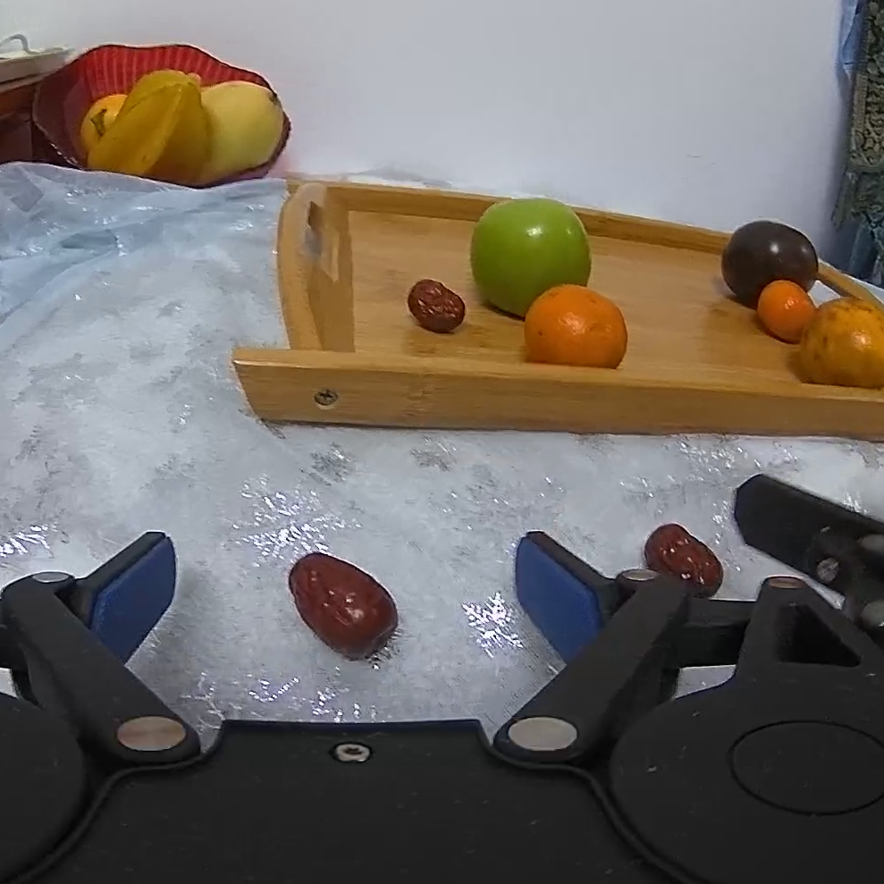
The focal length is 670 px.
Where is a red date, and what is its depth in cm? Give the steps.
Location: (343, 605)
Opposite edges: (316, 637), (364, 570)
Size in pixels = sqrt((364 - 316)^2 + (637 - 570)^2) = 82 px
Real size: about 2.1 cm
Depth = focal length * real size / size in pixels = 670 * 2.1 / 82 = 17.2 cm
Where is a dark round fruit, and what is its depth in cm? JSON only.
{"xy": [768, 258], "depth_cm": 33.7}
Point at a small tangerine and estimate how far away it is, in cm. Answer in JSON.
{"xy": [786, 310], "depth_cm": 31.7}
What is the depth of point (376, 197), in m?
0.444
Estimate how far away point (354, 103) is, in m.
0.660
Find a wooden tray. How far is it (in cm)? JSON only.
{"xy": [605, 392], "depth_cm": 23.1}
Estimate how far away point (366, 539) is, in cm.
19.7
